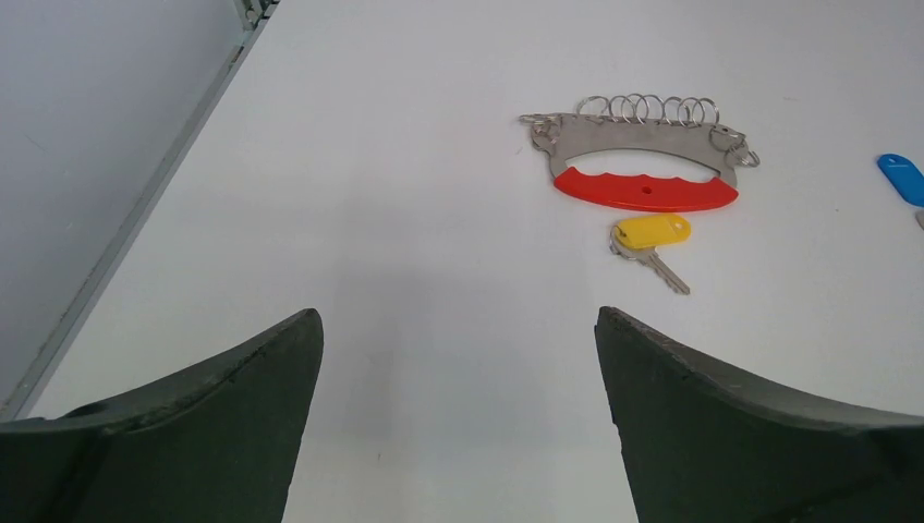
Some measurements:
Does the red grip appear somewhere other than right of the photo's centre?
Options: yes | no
no
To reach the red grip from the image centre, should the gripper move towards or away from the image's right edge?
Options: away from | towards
towards
